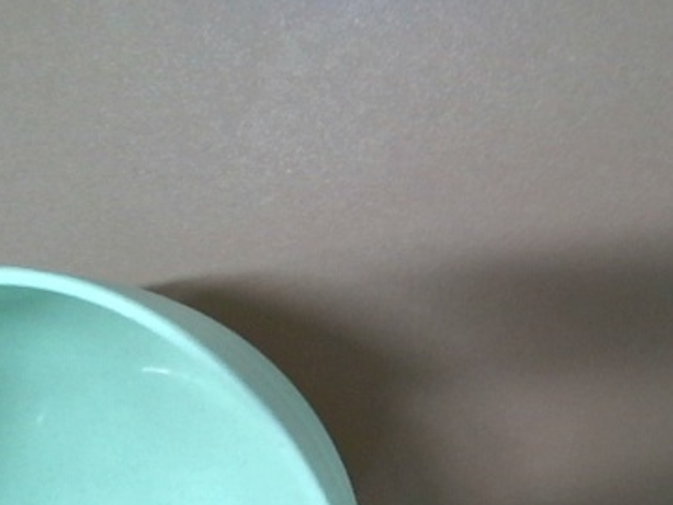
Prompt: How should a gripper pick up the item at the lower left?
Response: Pinch the rim gently with one finger inside and one outside, and keep it level while lifting.

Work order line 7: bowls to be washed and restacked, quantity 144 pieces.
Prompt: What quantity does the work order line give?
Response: The work order line gives a quantity of 144 pieces.

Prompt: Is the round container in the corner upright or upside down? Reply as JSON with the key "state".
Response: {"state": "upright"}

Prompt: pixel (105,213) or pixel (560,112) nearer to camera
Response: pixel (560,112)

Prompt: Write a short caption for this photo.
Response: Mint bowl on a brown surface

